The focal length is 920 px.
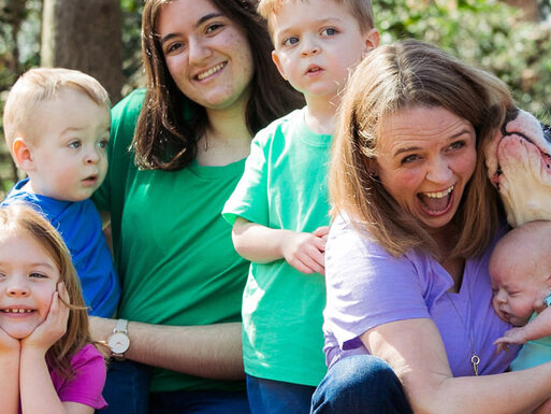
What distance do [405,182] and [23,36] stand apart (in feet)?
16.1

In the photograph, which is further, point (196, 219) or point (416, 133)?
point (196, 219)

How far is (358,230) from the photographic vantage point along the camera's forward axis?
2439 millimetres

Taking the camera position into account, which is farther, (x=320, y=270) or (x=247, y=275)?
(x=247, y=275)

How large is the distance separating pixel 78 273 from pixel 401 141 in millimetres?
1244

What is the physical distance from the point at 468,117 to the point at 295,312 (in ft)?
2.47

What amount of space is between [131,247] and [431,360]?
1339 millimetres

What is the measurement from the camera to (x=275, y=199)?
280 centimetres

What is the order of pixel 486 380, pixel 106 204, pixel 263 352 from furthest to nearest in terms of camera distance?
pixel 106 204 → pixel 263 352 → pixel 486 380

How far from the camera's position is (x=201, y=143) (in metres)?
3.31

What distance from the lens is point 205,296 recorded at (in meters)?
3.12

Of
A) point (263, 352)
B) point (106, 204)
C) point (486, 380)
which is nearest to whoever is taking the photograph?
point (486, 380)

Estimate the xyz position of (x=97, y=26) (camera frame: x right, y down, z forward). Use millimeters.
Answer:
(-837, -847, 4345)

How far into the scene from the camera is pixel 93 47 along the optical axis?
14.2 ft

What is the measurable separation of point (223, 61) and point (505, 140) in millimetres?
1140

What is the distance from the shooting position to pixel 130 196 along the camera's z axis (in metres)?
3.29

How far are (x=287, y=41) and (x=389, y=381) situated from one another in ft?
3.94

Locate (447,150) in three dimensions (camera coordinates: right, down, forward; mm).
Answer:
(455, -151, 2429)

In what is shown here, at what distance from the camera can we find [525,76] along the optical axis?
323 inches

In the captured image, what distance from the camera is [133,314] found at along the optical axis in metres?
3.15

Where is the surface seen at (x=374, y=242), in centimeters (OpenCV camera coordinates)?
(26, 9, 240)

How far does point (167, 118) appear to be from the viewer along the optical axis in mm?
3237

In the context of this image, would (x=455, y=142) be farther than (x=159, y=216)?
No
